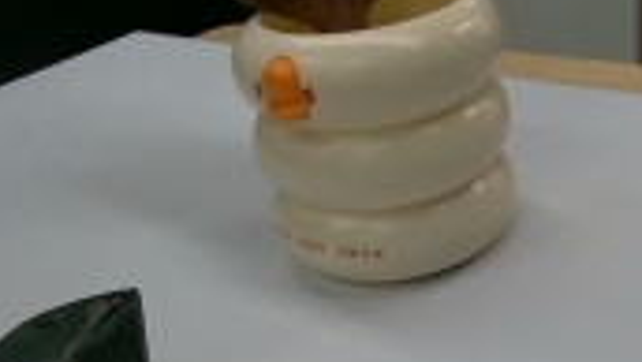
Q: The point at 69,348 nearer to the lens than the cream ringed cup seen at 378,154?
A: yes
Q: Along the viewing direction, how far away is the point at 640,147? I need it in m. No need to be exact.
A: About 0.38 m from the camera.
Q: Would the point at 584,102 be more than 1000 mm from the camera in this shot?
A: no
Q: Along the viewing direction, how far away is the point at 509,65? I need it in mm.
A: 560 mm, roughly.
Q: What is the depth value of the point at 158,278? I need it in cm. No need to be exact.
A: About 36 cm from the camera.
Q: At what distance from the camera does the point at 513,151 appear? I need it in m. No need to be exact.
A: The depth is 0.40 m.
